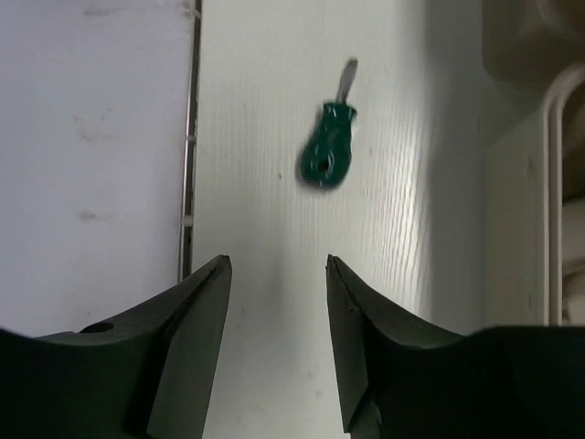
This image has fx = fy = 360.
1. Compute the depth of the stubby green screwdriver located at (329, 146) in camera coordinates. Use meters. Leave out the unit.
0.24
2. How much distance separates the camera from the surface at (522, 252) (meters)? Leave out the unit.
0.18
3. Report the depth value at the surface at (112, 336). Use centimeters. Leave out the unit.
7
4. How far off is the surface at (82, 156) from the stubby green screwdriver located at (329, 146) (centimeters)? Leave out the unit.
20
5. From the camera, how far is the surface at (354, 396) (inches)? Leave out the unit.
3
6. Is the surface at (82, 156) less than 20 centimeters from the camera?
No.
